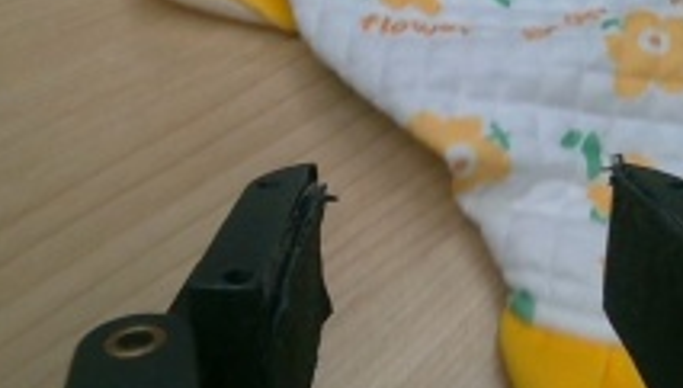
Between pixel column 347, row 190 and pixel column 248, row 270, the greater distance from the camera belongs to pixel column 347, row 190.
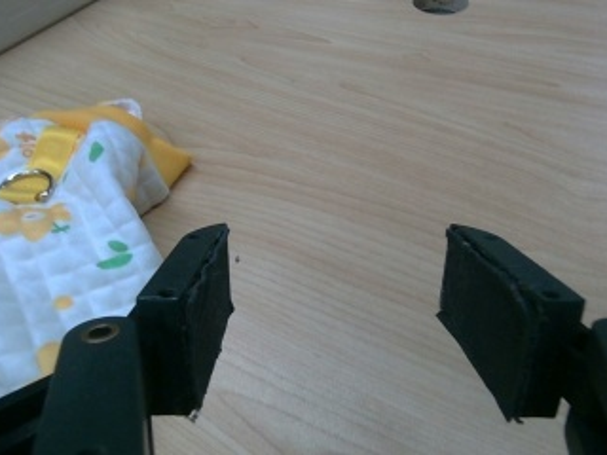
Between pixel column 302, row 418 and pixel column 370, row 31, the greater distance from the camera belongs to pixel column 370, row 31.
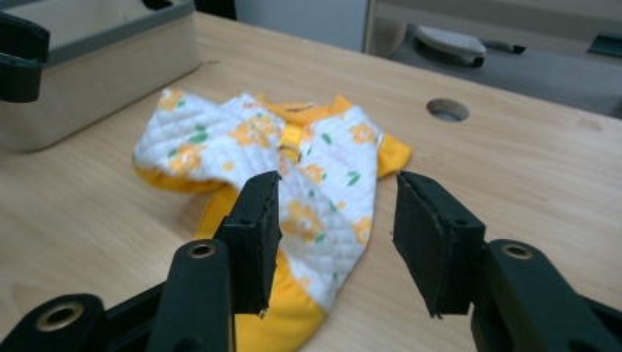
Between pixel column 140, row 40 and pixel column 65, row 181, the greater distance from the camera belongs to pixel column 140, row 40.
